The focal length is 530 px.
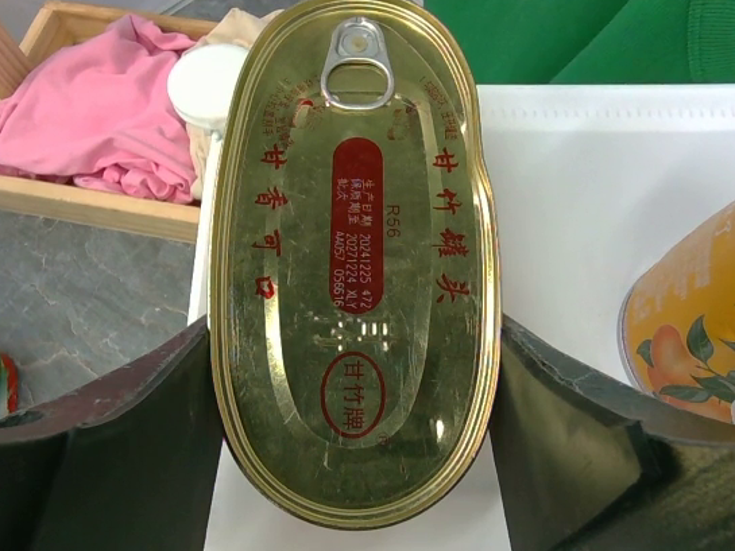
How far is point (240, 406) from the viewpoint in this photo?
0.116 m

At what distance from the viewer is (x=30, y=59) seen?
1.725 feet

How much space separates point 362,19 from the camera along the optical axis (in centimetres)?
15.2

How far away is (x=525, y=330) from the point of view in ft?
0.409

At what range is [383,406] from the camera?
0.117m

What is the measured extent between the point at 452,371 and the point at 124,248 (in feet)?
1.549

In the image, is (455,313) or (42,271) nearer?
(455,313)

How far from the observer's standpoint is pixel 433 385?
11.9cm

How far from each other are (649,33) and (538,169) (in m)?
0.090

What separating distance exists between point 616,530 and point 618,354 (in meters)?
0.111

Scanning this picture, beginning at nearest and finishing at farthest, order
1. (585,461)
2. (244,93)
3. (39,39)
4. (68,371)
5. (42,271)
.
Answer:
1. (585,461)
2. (244,93)
3. (68,371)
4. (42,271)
5. (39,39)

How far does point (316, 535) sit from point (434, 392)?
0.200 ft

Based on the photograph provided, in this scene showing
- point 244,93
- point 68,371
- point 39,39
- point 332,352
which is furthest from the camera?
point 39,39

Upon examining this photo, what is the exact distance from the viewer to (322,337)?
0.400 feet

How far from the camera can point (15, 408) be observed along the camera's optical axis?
0.455 metres

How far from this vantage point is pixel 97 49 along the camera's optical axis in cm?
50.2

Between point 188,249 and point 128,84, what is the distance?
0.174 meters

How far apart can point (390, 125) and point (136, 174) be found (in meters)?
0.406

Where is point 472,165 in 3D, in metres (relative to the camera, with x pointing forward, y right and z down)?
(0.137, 0.027, -0.029)

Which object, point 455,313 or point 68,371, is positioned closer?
point 455,313

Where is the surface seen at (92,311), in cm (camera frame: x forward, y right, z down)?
(48.9, -25.8, 3.4)

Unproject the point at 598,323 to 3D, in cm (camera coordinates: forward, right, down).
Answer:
(17.4, 7.6, 1.6)

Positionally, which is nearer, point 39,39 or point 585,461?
point 585,461
